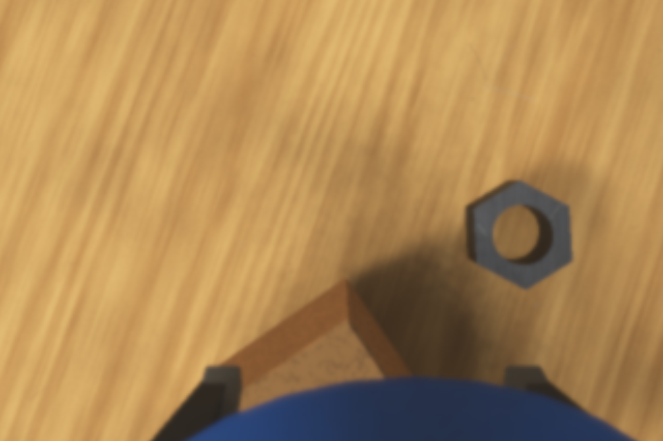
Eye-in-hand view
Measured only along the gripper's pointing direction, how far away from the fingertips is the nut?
9.5 centimetres.
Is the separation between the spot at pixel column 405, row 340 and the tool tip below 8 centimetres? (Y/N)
N.
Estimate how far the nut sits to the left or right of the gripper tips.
Right by 6.8 centimetres.
